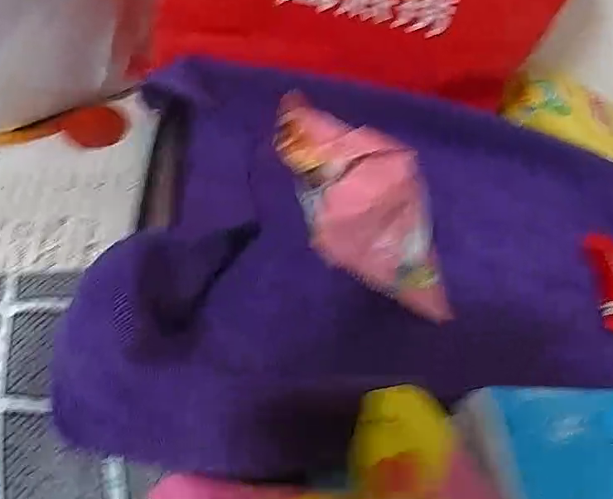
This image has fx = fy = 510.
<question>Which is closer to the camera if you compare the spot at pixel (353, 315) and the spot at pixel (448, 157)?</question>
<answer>The spot at pixel (353, 315)</answer>
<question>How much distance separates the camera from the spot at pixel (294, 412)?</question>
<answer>About 5.5 inches</answer>
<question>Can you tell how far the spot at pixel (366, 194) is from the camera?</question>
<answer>About 7.4 inches</answer>
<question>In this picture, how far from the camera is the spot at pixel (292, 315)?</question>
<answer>About 7.9 inches</answer>
